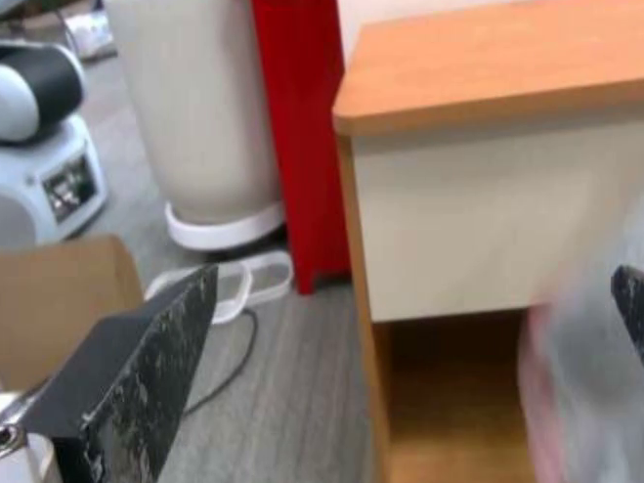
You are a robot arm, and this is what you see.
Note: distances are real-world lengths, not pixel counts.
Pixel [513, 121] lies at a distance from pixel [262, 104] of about 77 centimeters.
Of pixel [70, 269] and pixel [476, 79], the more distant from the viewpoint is pixel [70, 269].
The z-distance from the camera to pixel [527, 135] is 38 centimeters.
